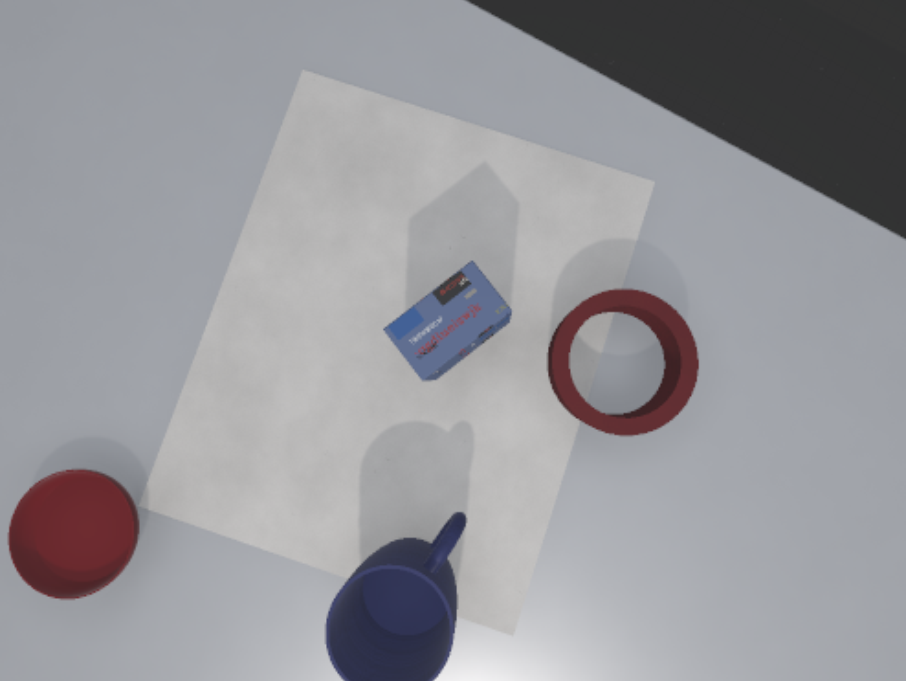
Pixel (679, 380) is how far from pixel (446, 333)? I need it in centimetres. 16
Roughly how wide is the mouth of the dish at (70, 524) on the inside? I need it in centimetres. 9
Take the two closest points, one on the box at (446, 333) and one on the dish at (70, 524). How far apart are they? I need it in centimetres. 22
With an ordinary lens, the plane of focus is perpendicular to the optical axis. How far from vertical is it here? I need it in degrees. 85
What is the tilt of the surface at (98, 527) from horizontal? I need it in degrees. 0
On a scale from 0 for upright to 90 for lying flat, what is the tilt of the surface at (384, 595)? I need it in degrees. 90
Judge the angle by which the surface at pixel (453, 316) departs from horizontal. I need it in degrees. 0
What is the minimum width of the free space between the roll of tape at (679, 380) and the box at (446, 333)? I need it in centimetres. 3
